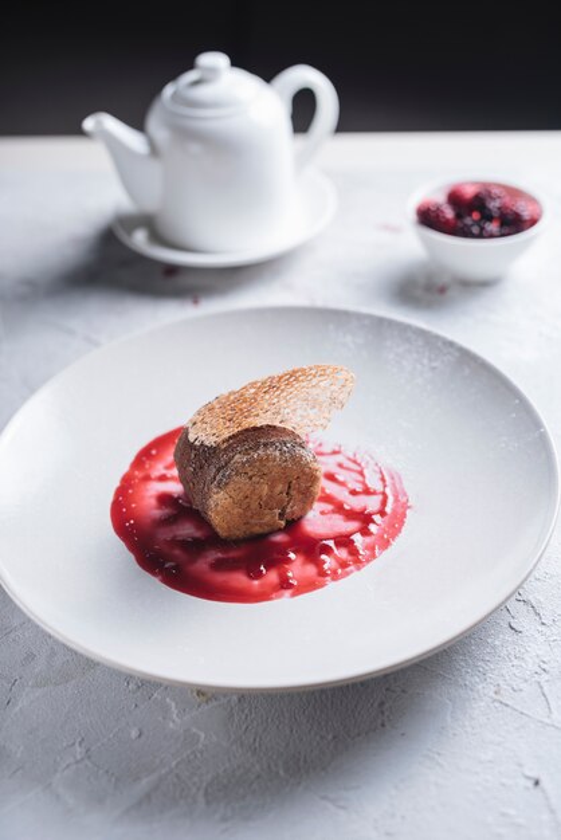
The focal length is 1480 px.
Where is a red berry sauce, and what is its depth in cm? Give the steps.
Position in the image: (267, 558)
Endpoints: (117, 532), (401, 526)
Size in pixels = √((401 − 117)² + (532 − 526)²) = 284 px
Actual size ≈ 14.7 cm
Depth = focal length × actual size / size in pixels = 1480 × 14.7 / 284 = 76.6 cm
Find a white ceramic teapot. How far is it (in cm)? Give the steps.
Position in the image: (219, 154)
Endpoints: (128, 192), (337, 106)
Size in pixels = √((337 − 128)² + (192 − 106)²) = 226 px
Actual size ≈ 15.2 cm
Depth = focal length × actual size / size in pixels = 1480 × 15.2 / 226 = 99.5 cm
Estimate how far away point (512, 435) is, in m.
0.79
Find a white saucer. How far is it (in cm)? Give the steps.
Position in the image: (306, 231)
Endpoints: (129, 247), (333, 212)
Size in pixels = √((333 − 129)² + (247 − 212)²) = 207 px
Actual size ≈ 14.5 cm
Depth = focal length × actual size / size in pixels = 1480 × 14.5 / 207 = 103.7 cm
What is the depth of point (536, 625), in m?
0.74
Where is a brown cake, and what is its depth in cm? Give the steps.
Position in the image: (259, 450)
Endpoints: (204, 517), (329, 365)
Size in pixels = √((329 − 204)² + (517 − 365)²) = 197 px
Actual size ≈ 10.1 cm
Depth = focal length × actual size / size in pixels = 1480 × 10.1 / 197 = 75.9 cm
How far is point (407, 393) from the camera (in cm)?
83.8
